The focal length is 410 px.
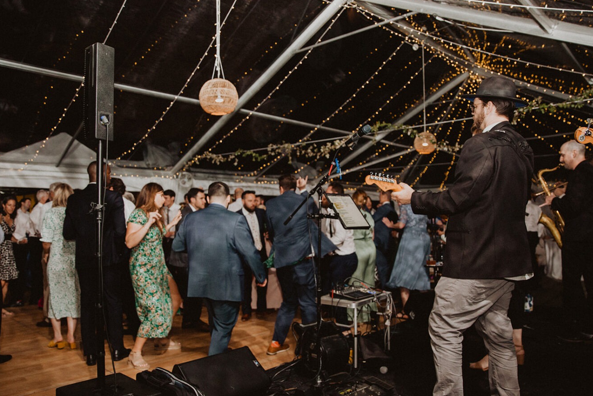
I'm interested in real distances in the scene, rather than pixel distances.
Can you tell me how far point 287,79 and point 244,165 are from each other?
296 cm

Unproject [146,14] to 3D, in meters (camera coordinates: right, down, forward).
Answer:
(-1.87, -2.30, 5.18)

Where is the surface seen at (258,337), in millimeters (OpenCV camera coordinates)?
(-399, 1479, 4305)

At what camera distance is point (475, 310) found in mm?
2109

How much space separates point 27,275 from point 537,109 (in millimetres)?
8689

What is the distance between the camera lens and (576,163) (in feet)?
12.5

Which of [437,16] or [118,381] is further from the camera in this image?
[437,16]

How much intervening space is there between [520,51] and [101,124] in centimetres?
536

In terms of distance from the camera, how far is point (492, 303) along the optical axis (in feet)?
7.01

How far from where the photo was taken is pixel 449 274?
2.14 metres

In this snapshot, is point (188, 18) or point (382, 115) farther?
point (382, 115)

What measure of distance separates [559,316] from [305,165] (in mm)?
6221

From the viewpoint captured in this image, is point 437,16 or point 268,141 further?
point 268,141

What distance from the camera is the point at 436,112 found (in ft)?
30.9

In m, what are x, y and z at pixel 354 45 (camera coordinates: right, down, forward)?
(0.94, -2.44, 6.59)

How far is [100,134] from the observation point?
217 cm

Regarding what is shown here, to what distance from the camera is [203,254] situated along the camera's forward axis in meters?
3.15

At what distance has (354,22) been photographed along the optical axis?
6149 mm

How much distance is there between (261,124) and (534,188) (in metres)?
7.15

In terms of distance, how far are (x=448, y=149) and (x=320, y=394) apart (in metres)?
8.05

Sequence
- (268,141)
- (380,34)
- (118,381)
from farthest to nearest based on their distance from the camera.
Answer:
(268,141) > (380,34) > (118,381)

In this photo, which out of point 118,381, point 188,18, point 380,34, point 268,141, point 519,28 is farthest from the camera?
point 268,141

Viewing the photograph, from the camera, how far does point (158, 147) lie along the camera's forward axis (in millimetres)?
7741
